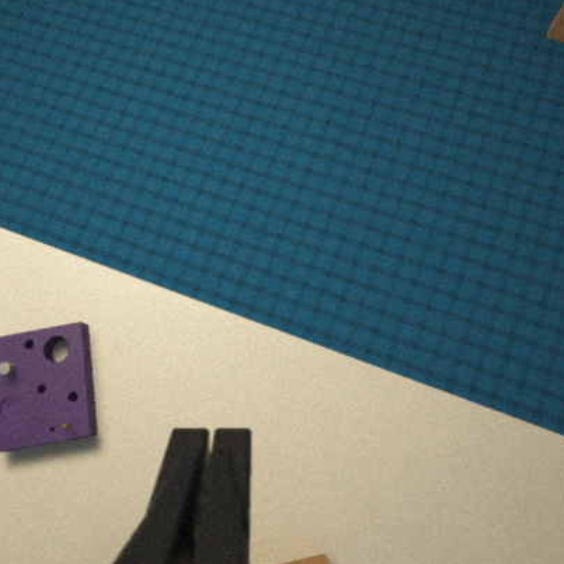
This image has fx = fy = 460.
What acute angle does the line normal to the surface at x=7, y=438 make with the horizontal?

90°

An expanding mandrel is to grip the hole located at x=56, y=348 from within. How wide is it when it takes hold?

30 millimetres

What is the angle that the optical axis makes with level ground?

72°

